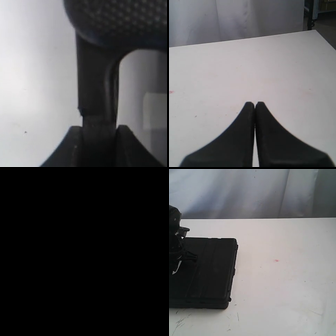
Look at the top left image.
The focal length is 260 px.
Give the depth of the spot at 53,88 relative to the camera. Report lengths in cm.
15.4cm

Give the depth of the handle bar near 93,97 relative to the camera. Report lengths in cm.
10.0cm

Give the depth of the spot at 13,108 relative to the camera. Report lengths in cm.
16.7cm

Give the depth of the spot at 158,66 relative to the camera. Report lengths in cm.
13.1cm

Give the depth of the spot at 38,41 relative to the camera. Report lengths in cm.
14.8cm

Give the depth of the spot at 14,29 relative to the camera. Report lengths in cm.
15.0cm

